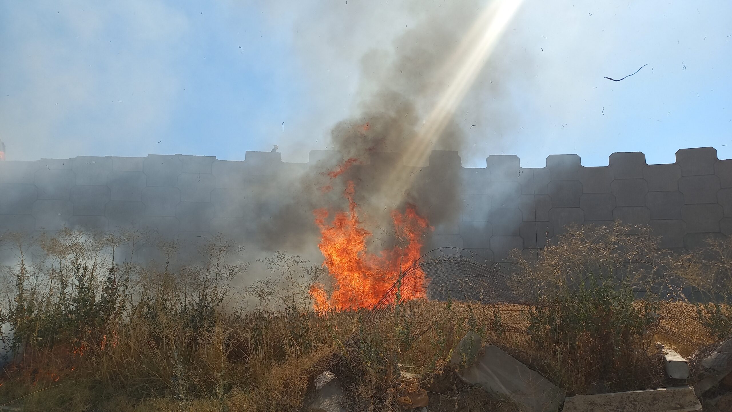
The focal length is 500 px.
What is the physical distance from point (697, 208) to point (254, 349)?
38.7 ft

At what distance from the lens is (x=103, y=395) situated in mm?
5098

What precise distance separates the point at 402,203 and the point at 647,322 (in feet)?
24.4

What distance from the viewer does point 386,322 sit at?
5371mm

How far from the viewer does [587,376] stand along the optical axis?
4594 millimetres

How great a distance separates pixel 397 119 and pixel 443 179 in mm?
2007

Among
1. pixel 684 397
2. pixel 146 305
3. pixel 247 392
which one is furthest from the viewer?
pixel 146 305

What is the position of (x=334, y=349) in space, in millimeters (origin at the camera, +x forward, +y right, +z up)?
(5168, -330, -1497)

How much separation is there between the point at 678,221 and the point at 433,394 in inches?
415

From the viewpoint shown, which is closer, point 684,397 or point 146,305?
point 684,397

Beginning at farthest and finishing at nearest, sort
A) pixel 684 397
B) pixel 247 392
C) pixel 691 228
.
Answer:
pixel 691 228 → pixel 247 392 → pixel 684 397

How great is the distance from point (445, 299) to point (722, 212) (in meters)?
10.2

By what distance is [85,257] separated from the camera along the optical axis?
615cm

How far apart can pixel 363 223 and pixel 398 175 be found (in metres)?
1.77

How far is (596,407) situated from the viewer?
4.16m

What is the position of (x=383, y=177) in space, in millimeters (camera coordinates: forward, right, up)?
(11641, 400, 662)

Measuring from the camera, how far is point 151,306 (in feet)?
19.7

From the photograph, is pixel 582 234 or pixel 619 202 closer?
pixel 582 234

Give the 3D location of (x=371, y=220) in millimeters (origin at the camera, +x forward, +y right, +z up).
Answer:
(11281, 121, -336)

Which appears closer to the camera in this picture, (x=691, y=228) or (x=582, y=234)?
(x=582, y=234)

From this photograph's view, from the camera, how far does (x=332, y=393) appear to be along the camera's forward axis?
186 inches

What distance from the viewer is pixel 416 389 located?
457 centimetres

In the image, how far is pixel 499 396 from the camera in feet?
14.8
